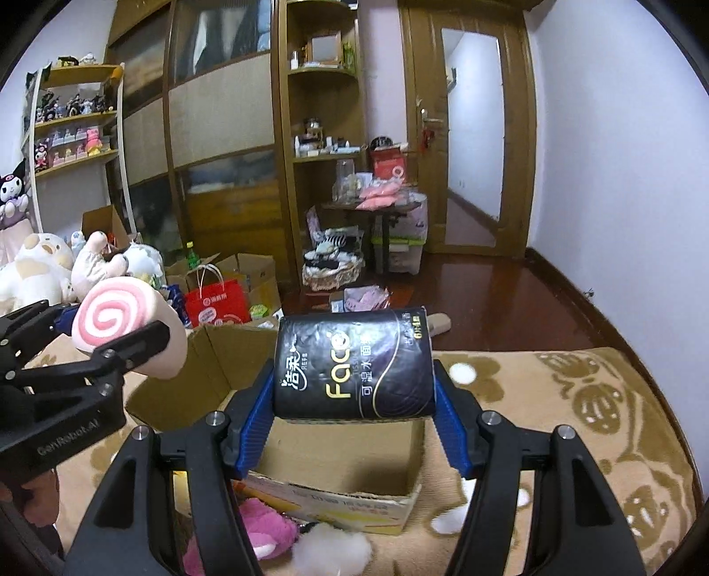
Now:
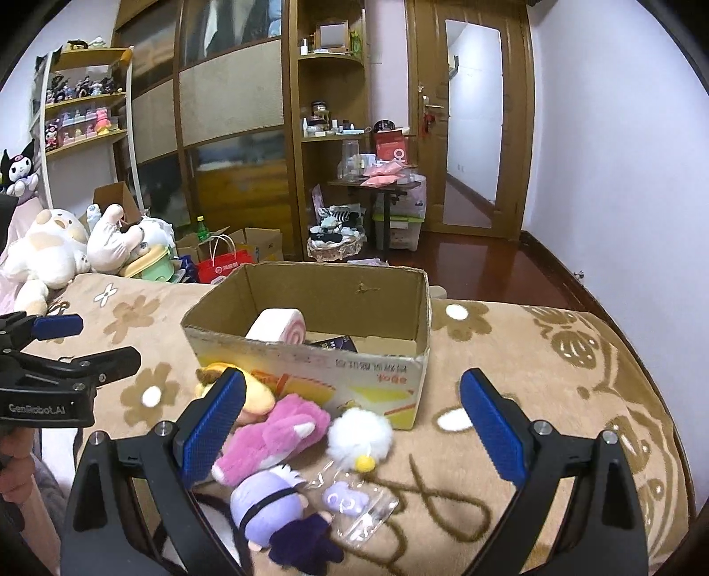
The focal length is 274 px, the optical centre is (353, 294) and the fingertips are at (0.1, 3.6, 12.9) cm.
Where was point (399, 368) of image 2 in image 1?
[377, 507]
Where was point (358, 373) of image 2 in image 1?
[324, 503]
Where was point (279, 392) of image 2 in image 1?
[238, 494]
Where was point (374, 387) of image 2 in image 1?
[347, 512]
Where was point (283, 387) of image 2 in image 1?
[242, 490]
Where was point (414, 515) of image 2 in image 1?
out of view
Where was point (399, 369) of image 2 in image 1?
[378, 507]
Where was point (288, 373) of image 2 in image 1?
[247, 485]
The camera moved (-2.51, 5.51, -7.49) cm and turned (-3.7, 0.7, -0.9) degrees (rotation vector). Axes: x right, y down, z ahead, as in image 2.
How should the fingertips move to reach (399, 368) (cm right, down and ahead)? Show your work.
Match in image 1: (377, 507)
Lens distortion: too large to triangulate
Estimated depth ≈ 20.2 cm
Right of the camera ≈ 3.5 cm
Down from the camera ≈ 5.7 cm
From the fingertips = (right, down, depth) - fingertips = (3.5, 5.7, 20.2) - (0.1, 3.6, 12.9) = (3.4, 2.1, 7.3) cm
Between the fingers? no
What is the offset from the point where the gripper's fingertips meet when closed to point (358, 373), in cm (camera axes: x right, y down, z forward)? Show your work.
Match in image 1: (324, 503)
Lens distortion: too large to triangulate
Estimated depth ≈ 21.3 cm
Right of the camera ≈ 0.4 cm
Down from the camera ≈ 6.3 cm
From the fingertips = (right, down, depth) - fingertips = (0.4, 6.3, 21.3) - (0.1, 3.6, 12.9) = (0.3, 2.7, 8.4) cm
Between the fingers? no
